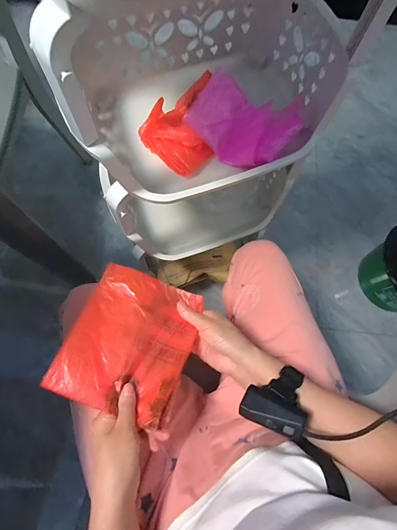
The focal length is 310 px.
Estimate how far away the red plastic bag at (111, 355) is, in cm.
40.3
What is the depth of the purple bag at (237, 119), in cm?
48.2
